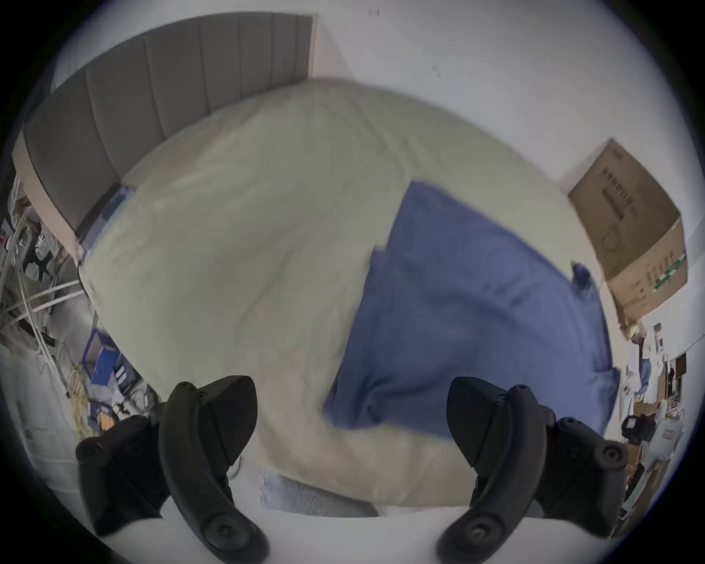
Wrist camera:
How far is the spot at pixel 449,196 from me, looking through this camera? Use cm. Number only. 31.0
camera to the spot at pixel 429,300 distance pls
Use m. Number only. 0.214
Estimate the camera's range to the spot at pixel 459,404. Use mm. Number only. 78
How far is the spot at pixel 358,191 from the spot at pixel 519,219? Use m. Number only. 0.350
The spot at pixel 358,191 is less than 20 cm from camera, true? no
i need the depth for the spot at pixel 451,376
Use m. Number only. 0.178
